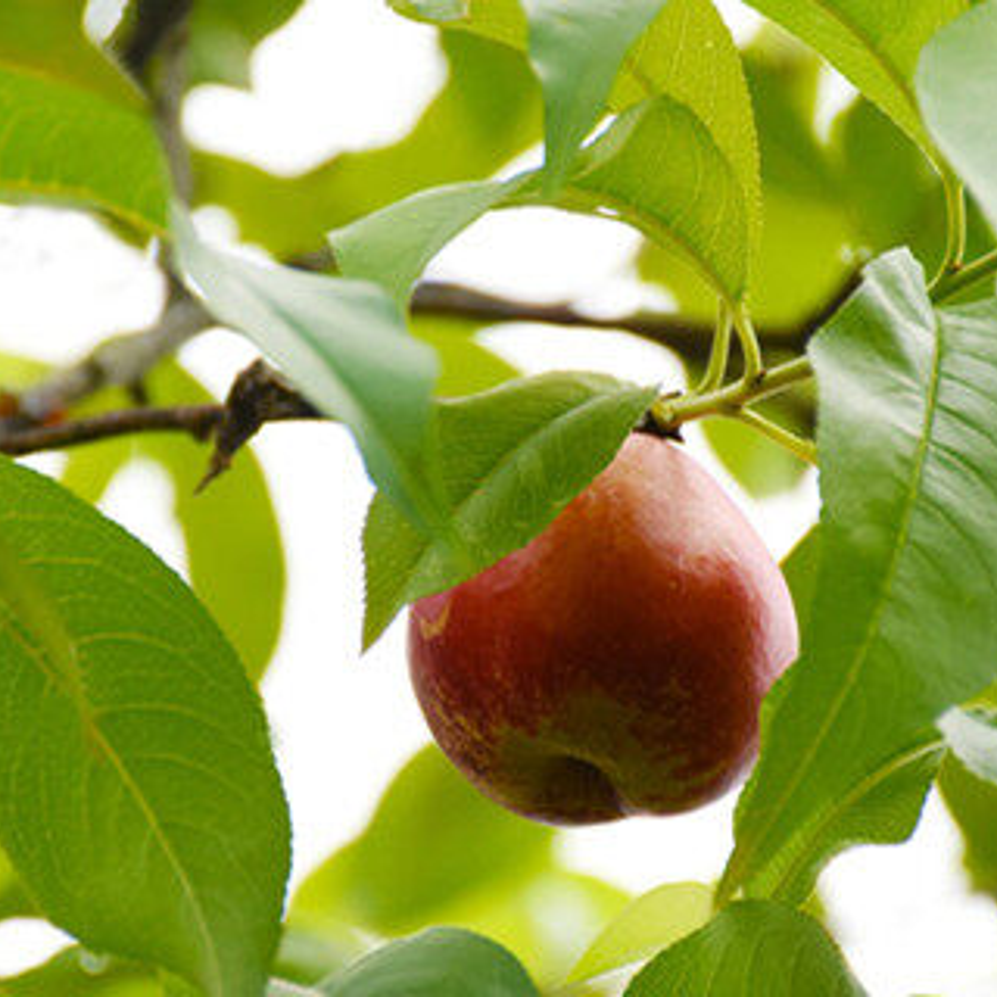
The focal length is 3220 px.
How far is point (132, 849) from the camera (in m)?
0.446
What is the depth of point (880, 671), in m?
0.394
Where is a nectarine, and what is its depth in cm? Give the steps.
Location: (609, 649)
Opposite edges: (465, 774), (752, 528)
Size in pixels = √((752 − 465)² + (774 − 528)²) = 378 px
Actual size ≈ 6.0 cm
Distance = focal length × actual size ÷ size in pixels = 3220 × 6.0 ÷ 378 = 51.1 cm
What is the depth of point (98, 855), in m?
0.448
